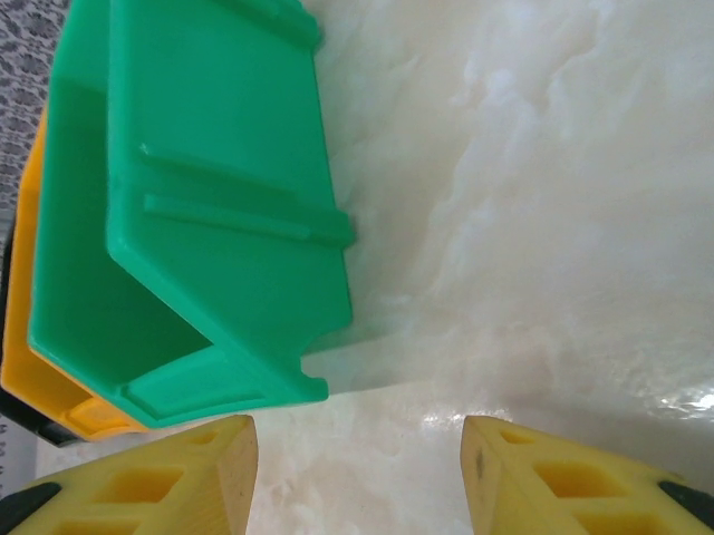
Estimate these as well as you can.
From where the camera sits, does pixel [282, 477] lie nearer than pixel [656, 454]? (yes/no)
no
Is pixel [493, 486] less than 3 cm away from where the picture was taken? (yes/no)
no
What's nearer the camera in this picture, pixel [356, 348] or pixel [478, 290]?
pixel [478, 290]
Work out how far pixel [647, 201] is from the camera's viewpoint. (Unit: centimetres) A rough figure will do. Digits only.
9
Looking at this photo, what's the depth of pixel [534, 113] in centimetres? A rough figure will do. Digits only.
11
Say how far pixel [493, 486] is from pixel [282, 477]. (Unit: centimetres) A rough figure will do. Digits only.
13
